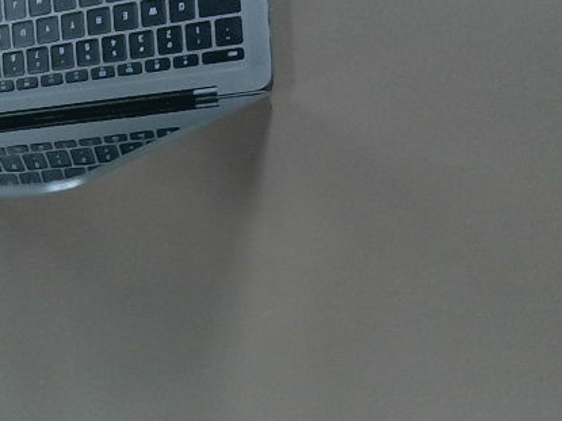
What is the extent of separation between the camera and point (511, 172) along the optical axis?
33.0 cm

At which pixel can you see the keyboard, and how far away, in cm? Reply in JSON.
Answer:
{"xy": [68, 12], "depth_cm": 38.9}

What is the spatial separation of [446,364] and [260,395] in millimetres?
109

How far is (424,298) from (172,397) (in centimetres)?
16.8

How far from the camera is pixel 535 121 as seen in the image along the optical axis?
325 millimetres

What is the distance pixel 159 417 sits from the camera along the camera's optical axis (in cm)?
39.7

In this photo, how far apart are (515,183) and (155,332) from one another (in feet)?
0.75

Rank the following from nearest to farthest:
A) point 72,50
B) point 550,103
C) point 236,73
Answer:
point 550,103
point 236,73
point 72,50

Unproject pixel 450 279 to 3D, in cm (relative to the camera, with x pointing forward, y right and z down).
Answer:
(34.2, 9.1, 3.7)

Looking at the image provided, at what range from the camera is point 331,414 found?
36.5 cm

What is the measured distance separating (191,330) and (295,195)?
0.352 ft

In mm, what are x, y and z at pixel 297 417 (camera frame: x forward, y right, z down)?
(371, 9, 121)

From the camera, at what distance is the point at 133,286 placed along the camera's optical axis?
1.302ft

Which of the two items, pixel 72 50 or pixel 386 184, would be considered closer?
pixel 386 184

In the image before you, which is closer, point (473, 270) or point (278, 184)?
point (473, 270)

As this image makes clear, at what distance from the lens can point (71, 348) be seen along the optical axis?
16.24 inches

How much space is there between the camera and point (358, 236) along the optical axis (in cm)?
35.4

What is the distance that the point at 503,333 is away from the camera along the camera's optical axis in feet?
1.10
